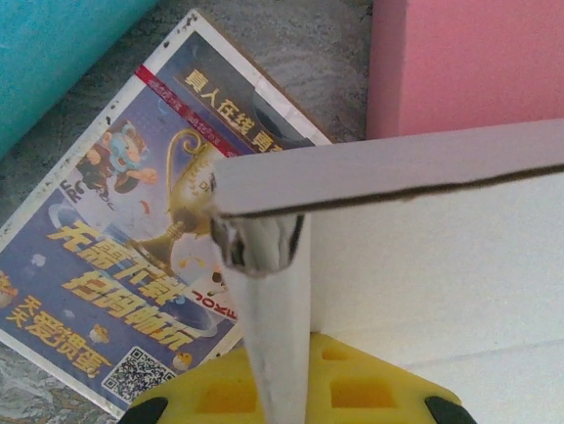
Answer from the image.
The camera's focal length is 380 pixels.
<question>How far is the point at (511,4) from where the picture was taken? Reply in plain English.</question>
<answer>The camera sees the point at (511,4) at a depth of 8.2 cm.</answer>
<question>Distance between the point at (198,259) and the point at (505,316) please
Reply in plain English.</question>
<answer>The point at (505,316) lies at a distance from the point at (198,259) of about 7.7 cm.</answer>
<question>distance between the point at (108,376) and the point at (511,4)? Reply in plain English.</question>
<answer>The actual distance between the point at (108,376) and the point at (511,4) is close to 12.8 cm.</answer>
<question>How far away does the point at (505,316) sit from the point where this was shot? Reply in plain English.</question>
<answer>The distance from the camera to the point at (505,316) is 9.3 cm.</answer>
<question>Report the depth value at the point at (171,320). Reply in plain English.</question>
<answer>From the lens, the point at (171,320) is about 9.6 cm away.</answer>
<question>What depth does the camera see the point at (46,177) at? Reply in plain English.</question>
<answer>The distance between the lens and the point at (46,177) is 8.7 cm.</answer>
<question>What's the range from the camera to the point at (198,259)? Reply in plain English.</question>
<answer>The picture puts the point at (198,259) at a depth of 9.4 cm.</answer>
